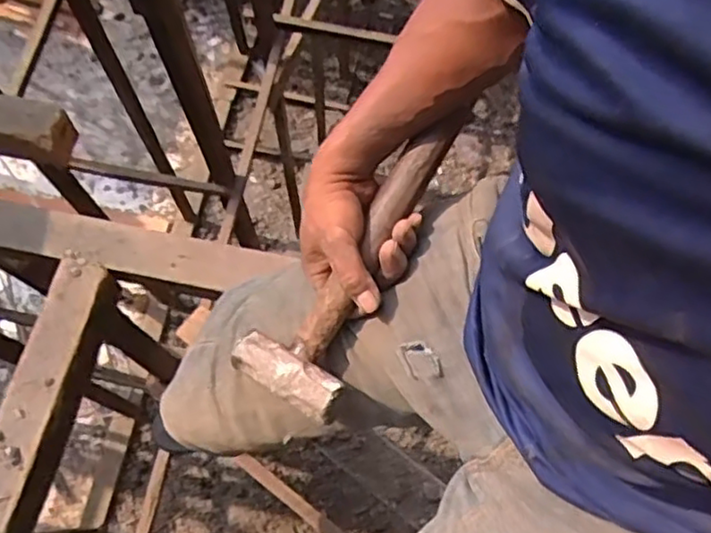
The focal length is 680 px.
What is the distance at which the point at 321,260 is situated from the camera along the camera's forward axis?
1.818ft

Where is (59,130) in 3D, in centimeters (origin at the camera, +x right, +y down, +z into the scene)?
(-32.0, -14.7, 73.7)

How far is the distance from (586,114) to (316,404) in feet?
1.072

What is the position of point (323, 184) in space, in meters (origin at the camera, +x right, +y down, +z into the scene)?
(-0.025, -0.064, 0.538)

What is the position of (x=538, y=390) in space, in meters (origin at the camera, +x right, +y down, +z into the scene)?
(0.118, 0.080, 0.440)

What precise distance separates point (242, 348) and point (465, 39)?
29.1cm

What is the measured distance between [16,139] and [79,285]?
195mm

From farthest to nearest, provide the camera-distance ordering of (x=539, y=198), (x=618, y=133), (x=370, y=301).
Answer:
(x=370, y=301) > (x=539, y=198) > (x=618, y=133)

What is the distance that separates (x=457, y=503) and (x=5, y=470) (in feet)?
1.331

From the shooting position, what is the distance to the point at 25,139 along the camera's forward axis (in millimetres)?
735

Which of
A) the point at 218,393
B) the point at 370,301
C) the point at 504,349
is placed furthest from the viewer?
the point at 218,393

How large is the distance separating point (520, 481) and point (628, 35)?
358mm

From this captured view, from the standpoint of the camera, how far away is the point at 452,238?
1.803 feet

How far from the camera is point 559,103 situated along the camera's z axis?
0.917ft

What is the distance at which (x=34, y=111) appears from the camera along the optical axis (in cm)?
73.5

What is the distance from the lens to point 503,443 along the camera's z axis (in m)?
0.510

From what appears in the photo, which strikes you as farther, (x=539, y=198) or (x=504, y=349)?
(x=504, y=349)

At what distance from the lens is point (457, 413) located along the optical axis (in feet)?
1.712

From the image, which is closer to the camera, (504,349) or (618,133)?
(618,133)

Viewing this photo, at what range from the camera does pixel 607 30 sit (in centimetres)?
24.6

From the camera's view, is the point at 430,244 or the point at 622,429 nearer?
the point at 622,429

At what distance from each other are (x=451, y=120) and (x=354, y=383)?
22.8 cm

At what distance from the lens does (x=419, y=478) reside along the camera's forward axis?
1.671 m
